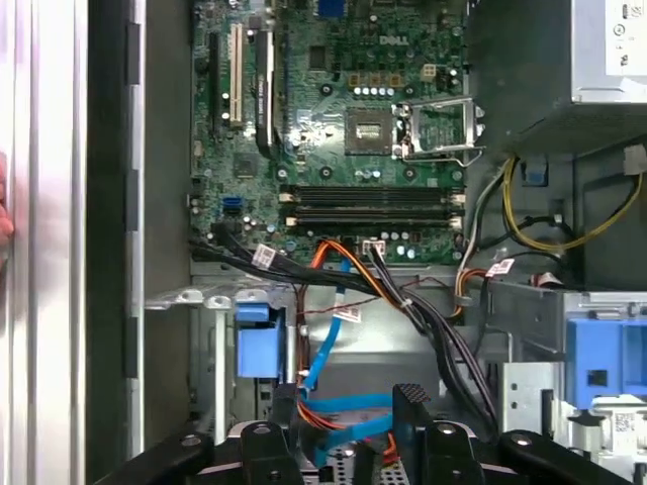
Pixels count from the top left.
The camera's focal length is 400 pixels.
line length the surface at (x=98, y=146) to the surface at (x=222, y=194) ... 6.3 in.
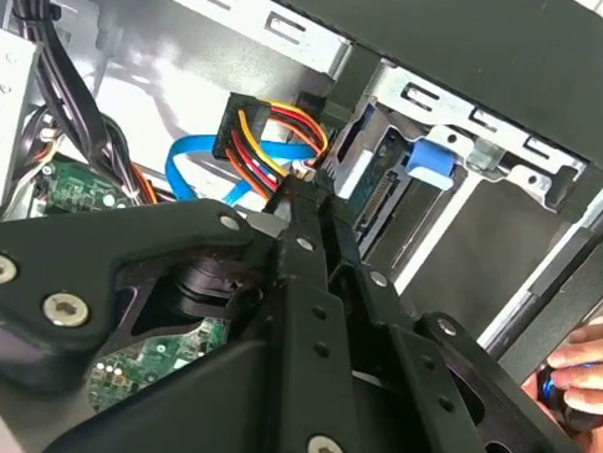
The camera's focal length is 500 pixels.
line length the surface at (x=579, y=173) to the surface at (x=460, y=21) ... 2.8 in.
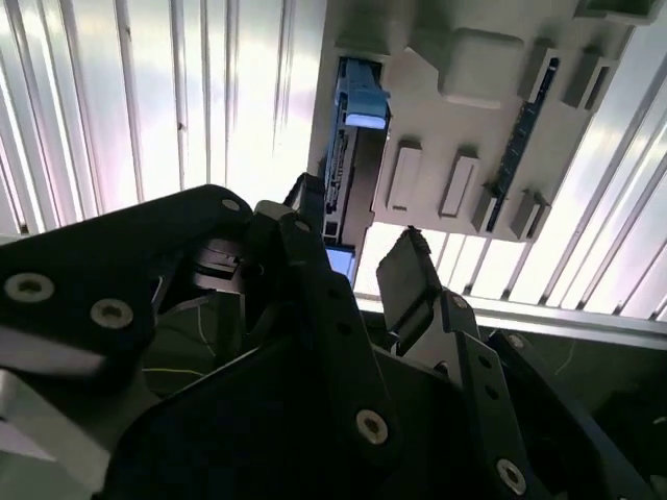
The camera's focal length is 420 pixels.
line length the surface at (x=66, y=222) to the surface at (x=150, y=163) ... 4.5 in.
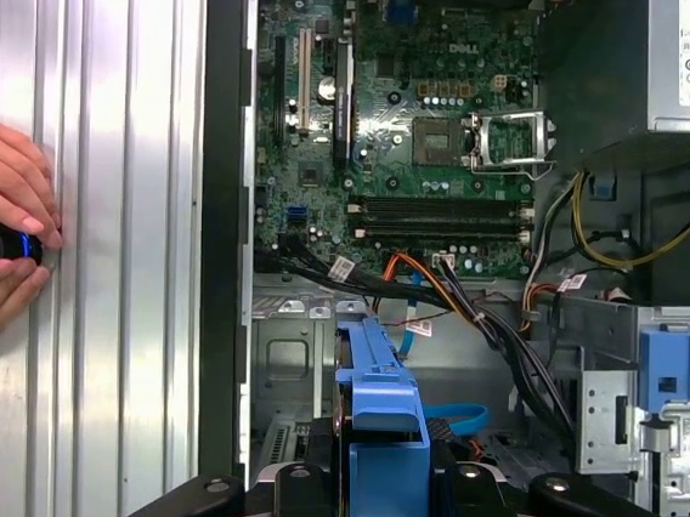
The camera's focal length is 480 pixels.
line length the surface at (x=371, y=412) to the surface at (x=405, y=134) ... 13.1 in.
